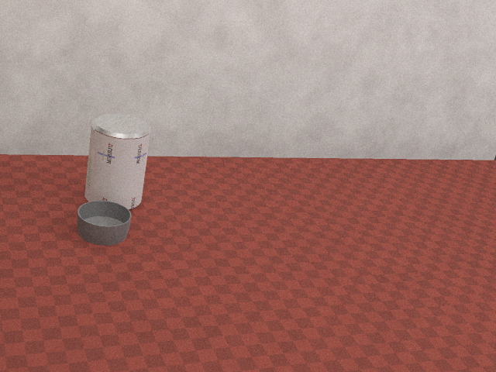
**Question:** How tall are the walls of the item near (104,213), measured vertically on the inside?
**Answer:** 0.021 m.

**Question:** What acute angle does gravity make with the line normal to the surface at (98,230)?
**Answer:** 89 deg.

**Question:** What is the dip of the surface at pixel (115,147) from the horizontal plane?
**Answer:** 90 deg.

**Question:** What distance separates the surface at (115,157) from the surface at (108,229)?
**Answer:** 0.098 m.

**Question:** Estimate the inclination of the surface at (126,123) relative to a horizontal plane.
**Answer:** 0 deg.

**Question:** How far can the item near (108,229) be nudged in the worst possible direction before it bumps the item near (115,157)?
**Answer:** 0.019 m.

